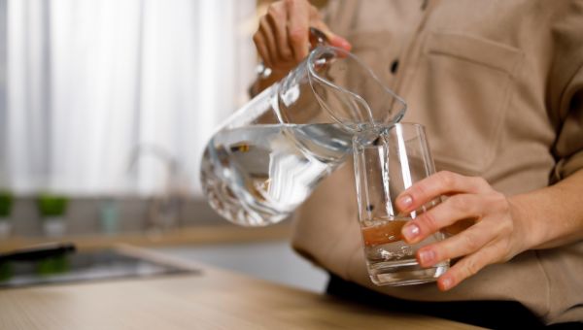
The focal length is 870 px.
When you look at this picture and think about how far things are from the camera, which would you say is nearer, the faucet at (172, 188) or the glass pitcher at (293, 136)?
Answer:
glass pitcher
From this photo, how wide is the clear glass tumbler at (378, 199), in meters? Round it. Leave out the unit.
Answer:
0.07
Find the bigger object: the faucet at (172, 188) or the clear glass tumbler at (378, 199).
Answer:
faucet
